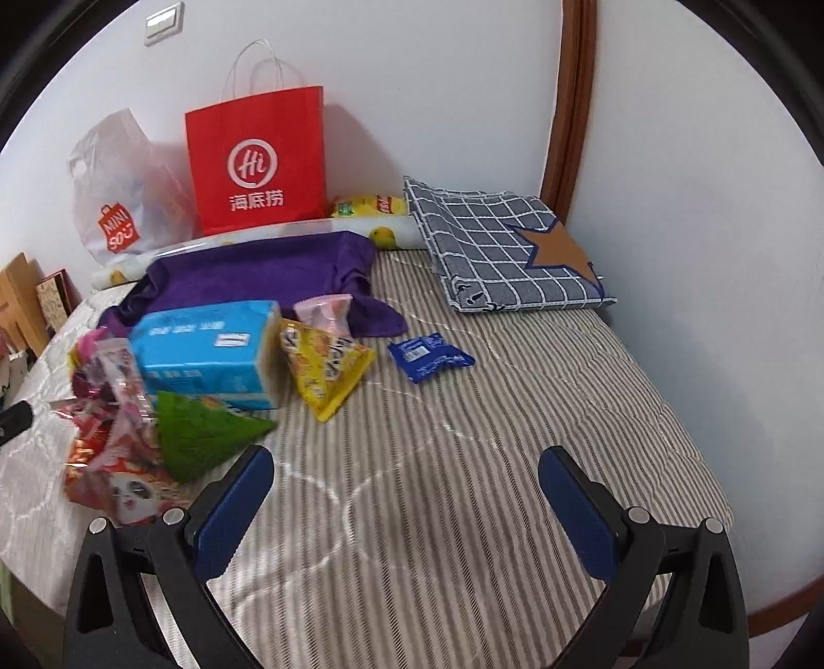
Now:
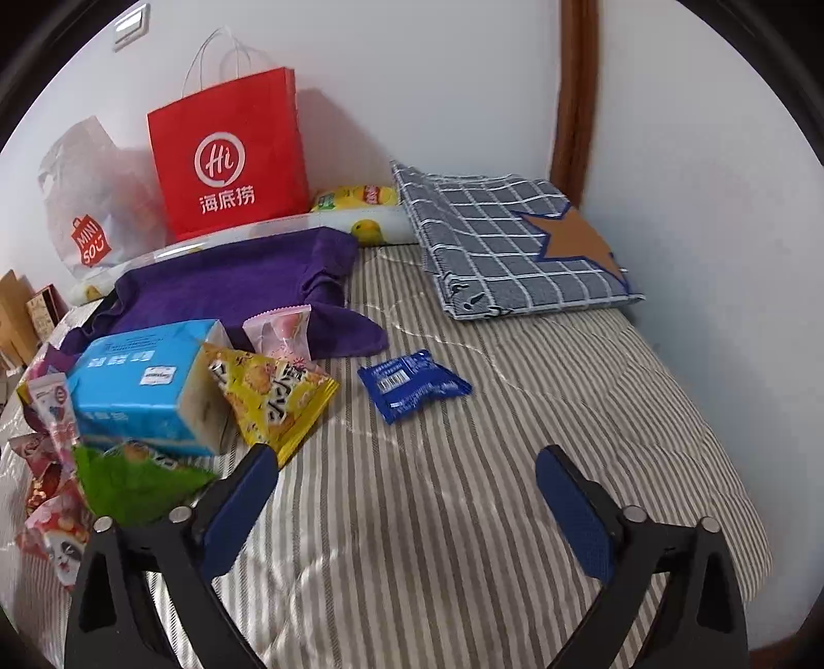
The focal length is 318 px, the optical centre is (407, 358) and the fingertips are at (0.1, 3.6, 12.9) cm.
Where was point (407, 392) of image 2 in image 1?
[428, 361]
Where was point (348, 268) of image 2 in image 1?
[369, 268]
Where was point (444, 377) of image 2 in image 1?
[454, 352]
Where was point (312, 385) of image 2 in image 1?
[358, 352]
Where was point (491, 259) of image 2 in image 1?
[488, 265]
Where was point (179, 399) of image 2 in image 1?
[257, 357]
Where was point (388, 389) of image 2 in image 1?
[412, 359]
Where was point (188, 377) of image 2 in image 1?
[261, 341]
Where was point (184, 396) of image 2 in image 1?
[260, 355]
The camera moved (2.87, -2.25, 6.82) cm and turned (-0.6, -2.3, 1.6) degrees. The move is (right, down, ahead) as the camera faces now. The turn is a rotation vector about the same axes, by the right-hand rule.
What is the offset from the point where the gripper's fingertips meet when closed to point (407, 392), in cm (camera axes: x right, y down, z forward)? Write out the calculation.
In image 1: (428, 361)
Lens distortion: small
Corrected for the turn = (428, 361) rotated by (0.6, 2.3, -1.6) degrees = (441, 357)
Shift in y = 357 - 392 = -35 px
Pixels from centre = 357 - 358 = -1 px
Depth = (focal length * move down - pixels from centre * move ahead) / shift = (318 * (-2.25) - (-1) * 6.82) / (-35) = (-715.5 - (-6.82)) / (-35) = -708.68 / (-35) = 20.2 cm
Right of the camera = (x - centre x) * depth / focal length = (407 - 407) * 20.2 / 318 = 0.0 cm
Down from the camera = (y - centre y) * depth / focal length = (392 - 358) * 20.2 / 318 = 2.2 cm
Offset = (right, down, depth) - fingertips = (0.0, 2.2, 20.2) - (0.1, 3.6, 12.9) = (-0.1, -1.4, 7.3) cm
If I closed now, would that point be between the fingertips? no
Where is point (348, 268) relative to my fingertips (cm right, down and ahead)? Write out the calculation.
In image 1: (369, 268)
Lens distortion: small
Corrected for the turn = (369, 268) rotated by (0.6, 2.3, -1.6) degrees = (379, 266)
Shift in x = 379 - 348 = 31 px
Pixels from centre = 379 - 407 = -28 px
Depth = (focal length * move right - pixels from centre * move ahead) / shift = (318 * 2.87 - (-28) * 6.82) / 31 = (912.66 - (-190.96)) / 31 = 1103.62 / 31 = 35.6 cm
Right of the camera: about -6.8 cm
Down from the camera: about -10.4 cm
Offset = (right, down, depth) - fingertips = (-6.8, -10.4, 35.6) - (0.1, 3.6, 12.9) = (-6.9, -14.0, 22.7) cm
If I closed now, would that point be between the fingertips? no
